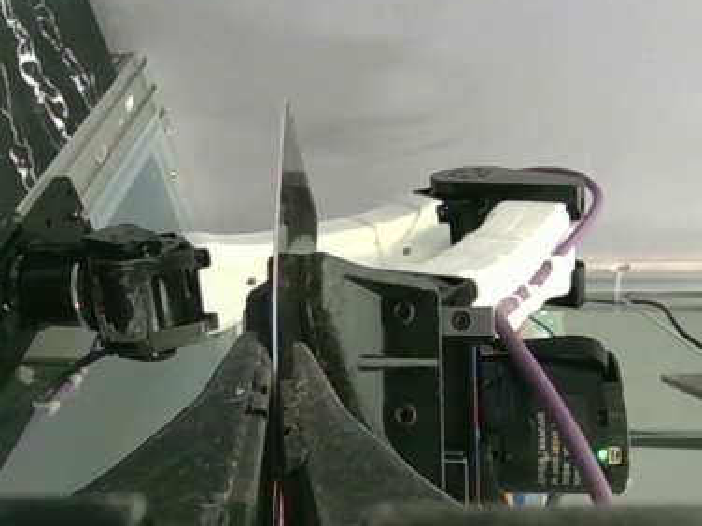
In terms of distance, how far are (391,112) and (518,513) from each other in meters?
0.751

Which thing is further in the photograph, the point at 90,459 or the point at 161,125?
the point at 161,125

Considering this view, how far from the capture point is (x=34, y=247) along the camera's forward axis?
0.576 m

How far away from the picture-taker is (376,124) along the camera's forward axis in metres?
0.778

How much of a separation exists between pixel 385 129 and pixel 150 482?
0.726m

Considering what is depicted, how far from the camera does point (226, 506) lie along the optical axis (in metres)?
0.064

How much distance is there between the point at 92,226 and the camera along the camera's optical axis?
68.0 cm

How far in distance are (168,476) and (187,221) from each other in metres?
0.827

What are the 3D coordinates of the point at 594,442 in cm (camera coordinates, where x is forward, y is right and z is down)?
(31.2, 9.0, 6.7)

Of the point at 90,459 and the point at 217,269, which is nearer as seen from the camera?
the point at 217,269

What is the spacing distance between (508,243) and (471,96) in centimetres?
27.3

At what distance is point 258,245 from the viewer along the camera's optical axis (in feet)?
1.835

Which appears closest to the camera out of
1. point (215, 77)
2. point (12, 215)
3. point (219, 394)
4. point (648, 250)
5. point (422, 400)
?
point (219, 394)

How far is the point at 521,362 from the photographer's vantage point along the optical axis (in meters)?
0.318

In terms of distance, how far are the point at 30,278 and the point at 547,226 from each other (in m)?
0.361

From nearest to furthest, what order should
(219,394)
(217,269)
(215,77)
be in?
1. (219,394)
2. (217,269)
3. (215,77)

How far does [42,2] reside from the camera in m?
0.621

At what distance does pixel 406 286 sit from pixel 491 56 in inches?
20.58

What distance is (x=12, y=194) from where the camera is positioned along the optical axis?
0.583 m

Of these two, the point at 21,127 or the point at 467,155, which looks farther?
the point at 467,155

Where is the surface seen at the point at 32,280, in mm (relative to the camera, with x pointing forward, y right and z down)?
(565, -230, 13)

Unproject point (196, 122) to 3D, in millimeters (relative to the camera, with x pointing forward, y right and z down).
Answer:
(810, -158, -144)

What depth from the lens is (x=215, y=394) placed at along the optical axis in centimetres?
10.2
